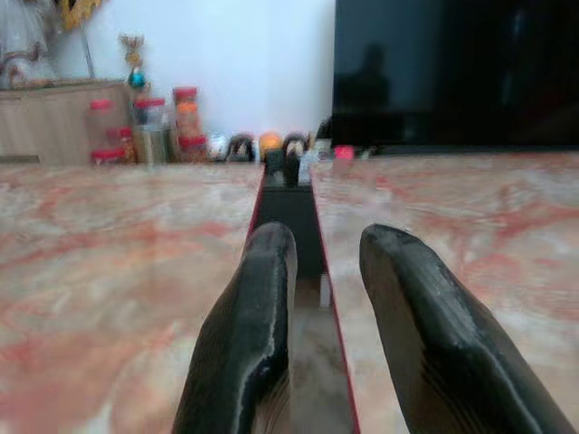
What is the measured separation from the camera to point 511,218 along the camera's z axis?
0.487 m

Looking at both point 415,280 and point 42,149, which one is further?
point 42,149

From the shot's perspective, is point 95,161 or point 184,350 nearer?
point 184,350

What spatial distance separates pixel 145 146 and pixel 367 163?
731mm

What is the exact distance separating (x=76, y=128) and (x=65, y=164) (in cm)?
11.7

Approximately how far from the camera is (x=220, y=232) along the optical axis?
0.483 meters

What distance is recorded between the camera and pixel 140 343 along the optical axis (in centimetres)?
29.2

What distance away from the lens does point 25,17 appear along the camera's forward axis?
1.141 m

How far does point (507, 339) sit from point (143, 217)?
541 mm

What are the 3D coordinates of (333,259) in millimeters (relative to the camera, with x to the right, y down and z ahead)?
(49, 48, 402)

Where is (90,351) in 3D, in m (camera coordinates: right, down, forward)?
(-0.157, 0.107, 0.286)

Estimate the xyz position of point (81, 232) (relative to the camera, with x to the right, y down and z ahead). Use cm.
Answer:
(-28.2, 2.3, 49.5)

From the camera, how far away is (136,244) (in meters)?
0.456

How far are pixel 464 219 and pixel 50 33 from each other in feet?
4.736

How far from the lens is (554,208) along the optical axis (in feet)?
1.694

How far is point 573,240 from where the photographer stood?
424 millimetres

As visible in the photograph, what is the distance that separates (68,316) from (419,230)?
394 millimetres

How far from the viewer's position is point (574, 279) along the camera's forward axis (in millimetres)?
347

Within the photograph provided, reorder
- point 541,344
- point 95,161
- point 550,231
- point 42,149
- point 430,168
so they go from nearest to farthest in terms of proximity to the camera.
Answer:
1. point 541,344
2. point 550,231
3. point 430,168
4. point 42,149
5. point 95,161

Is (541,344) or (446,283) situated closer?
(446,283)

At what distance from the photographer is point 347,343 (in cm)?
28.0

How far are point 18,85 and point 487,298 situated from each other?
1325 mm

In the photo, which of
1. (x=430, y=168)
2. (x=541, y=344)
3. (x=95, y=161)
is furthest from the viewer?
(x=95, y=161)
